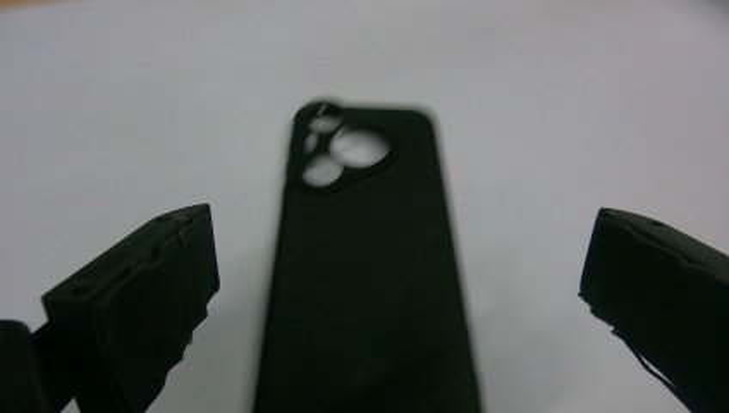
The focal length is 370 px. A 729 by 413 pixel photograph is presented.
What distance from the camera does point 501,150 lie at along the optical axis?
0.205m

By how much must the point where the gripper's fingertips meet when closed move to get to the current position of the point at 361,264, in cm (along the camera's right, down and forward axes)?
(-1.1, 1.6, 3.8)

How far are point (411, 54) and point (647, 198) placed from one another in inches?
6.40

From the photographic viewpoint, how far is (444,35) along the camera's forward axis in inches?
10.47

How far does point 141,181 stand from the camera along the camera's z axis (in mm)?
180

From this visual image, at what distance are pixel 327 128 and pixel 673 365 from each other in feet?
0.537

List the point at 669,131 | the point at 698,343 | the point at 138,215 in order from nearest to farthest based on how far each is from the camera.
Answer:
the point at 698,343 → the point at 138,215 → the point at 669,131

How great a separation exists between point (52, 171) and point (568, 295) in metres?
0.247

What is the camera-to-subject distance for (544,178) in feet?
0.643

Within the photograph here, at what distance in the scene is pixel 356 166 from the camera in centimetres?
18.1

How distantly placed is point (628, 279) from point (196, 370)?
5.37 inches

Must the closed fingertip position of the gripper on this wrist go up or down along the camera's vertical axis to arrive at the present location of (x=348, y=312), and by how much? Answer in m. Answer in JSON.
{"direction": "down", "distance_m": 0.032}

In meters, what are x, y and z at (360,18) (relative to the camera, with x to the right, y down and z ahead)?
(-0.003, -0.138, 0.272)

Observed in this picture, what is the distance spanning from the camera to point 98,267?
61 millimetres

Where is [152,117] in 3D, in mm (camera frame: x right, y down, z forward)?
(-117, -49, 204)

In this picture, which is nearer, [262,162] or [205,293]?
[205,293]

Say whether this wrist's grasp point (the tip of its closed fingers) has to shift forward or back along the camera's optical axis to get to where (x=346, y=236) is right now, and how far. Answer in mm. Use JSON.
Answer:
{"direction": "forward", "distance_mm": 45}

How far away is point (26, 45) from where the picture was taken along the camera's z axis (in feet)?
0.767

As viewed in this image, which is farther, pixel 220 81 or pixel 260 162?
pixel 220 81

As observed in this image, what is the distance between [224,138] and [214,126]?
11 millimetres

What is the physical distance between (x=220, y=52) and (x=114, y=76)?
64mm

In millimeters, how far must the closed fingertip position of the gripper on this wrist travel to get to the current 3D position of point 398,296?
42

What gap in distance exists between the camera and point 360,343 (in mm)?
134

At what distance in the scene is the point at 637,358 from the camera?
0.146 metres

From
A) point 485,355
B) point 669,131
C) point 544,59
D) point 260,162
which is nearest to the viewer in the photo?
point 485,355

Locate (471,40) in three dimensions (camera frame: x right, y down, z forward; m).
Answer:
(0.076, -0.118, 0.264)

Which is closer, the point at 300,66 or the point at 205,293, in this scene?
the point at 205,293
